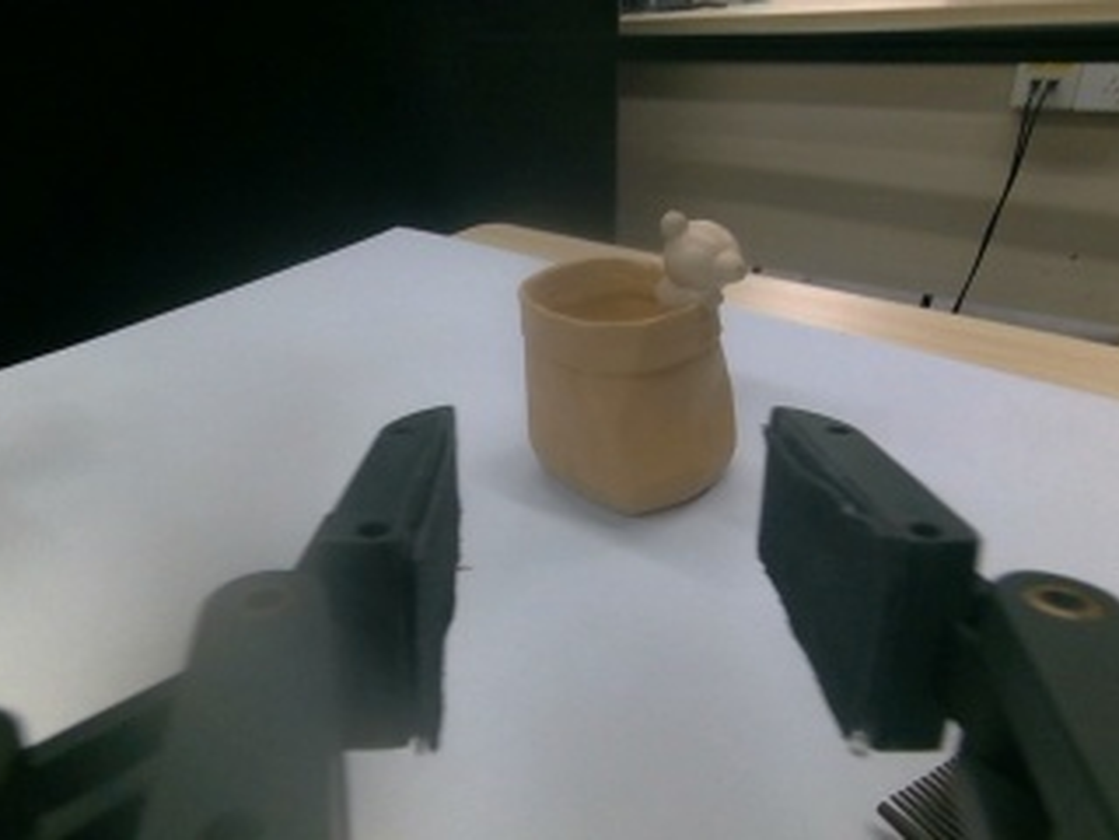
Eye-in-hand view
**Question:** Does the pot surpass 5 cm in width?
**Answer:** Yep

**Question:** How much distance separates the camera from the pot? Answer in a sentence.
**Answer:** It's 27 cm away.

